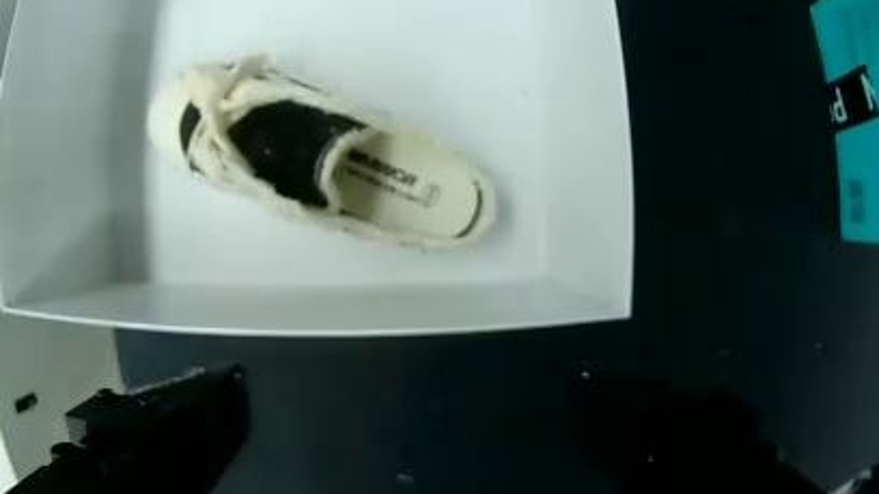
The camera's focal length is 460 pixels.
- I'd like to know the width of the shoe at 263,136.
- It measures about 7.9 cm.
